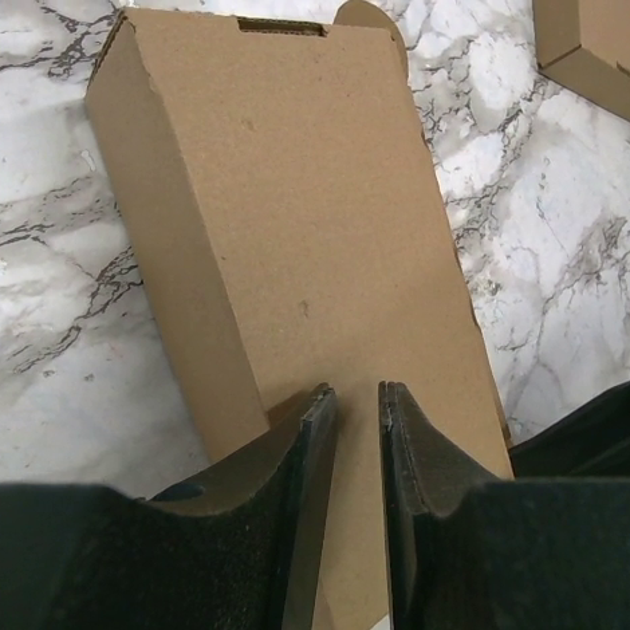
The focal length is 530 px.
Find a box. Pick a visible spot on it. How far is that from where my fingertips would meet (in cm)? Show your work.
Where the fingertips would meet: pixel (356, 394), depth ≈ 14.9 cm
Box: pixel (267, 157), depth ≈ 14.4 cm
Forward = object depth - fingertip depth = 14.4 - 14.9 = -0.5 cm
Right of the fingertips ≈ -2.4 cm
Down from the fingertips ≈ -6.5 cm
Total distance = √(forward² + right² + down²) = √((-0.5)² + (-2.4)² + (-6.5)²) = 6.9 cm
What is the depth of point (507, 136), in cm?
30.6
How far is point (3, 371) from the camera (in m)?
0.148
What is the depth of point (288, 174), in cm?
14.7
